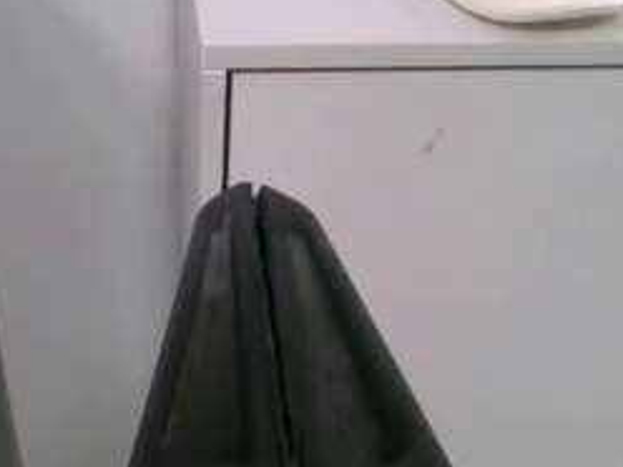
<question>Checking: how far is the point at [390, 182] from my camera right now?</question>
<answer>14.3in</answer>
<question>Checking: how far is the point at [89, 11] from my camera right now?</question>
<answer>22.0in</answer>
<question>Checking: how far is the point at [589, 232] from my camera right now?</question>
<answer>15.5in</answer>
